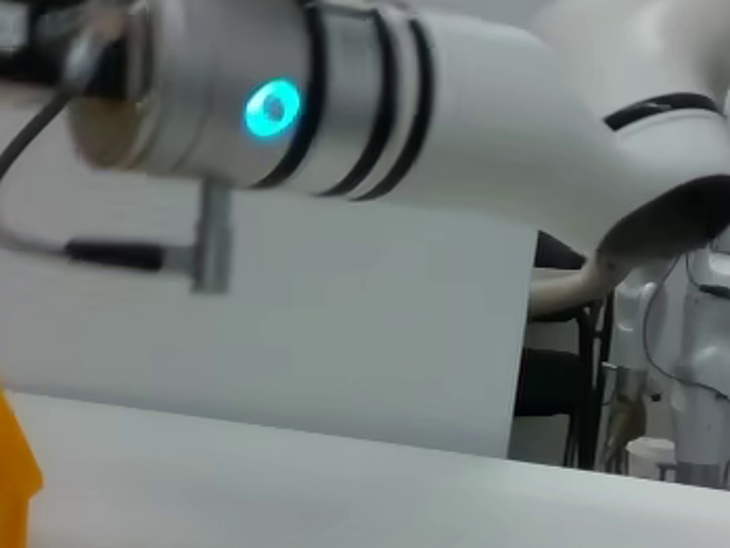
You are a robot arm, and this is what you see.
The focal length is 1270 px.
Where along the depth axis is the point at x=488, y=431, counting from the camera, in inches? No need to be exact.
About 31 inches
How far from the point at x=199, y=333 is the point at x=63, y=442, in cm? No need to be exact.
About 12 centimetres
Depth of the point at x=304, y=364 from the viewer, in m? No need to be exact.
About 0.78 metres
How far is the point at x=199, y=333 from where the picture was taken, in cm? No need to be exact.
About 79 centimetres
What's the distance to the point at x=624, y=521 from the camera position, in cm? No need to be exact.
About 67 centimetres
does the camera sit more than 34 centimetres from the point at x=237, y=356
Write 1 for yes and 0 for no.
1
